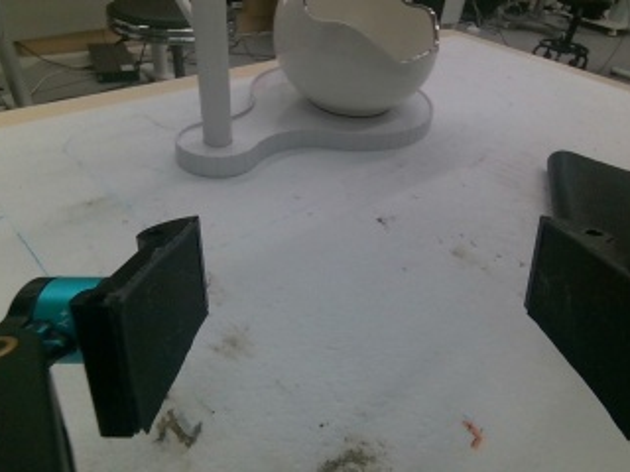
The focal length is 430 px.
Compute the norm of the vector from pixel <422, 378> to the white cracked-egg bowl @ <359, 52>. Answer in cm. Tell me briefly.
Looks like 22.5cm.

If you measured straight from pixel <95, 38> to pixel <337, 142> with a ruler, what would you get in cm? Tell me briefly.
~235.2cm

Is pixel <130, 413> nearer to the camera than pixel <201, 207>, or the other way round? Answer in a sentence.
Pixel <130, 413> is the nearer one.

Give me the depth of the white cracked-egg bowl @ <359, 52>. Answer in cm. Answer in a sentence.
The depth is 30.1cm.

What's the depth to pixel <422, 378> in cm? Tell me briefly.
About 18.5cm from the camera.

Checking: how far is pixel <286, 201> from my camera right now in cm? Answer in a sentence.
That's 27.9cm.

